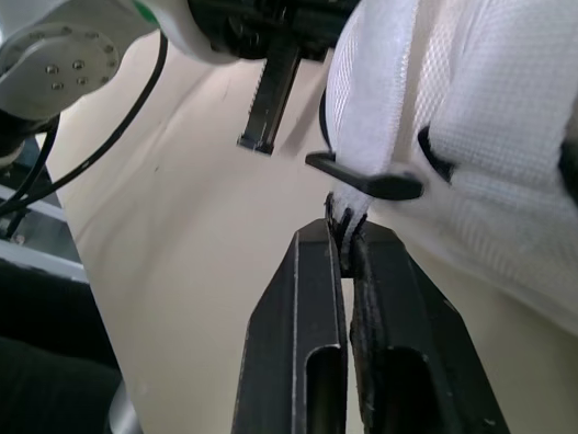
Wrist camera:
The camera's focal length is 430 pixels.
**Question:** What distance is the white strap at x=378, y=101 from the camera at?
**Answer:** ~8.2 centimeters

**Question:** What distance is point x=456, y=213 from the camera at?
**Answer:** ~7.7 centimeters

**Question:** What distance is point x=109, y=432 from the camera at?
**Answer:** ~36.2 centimeters

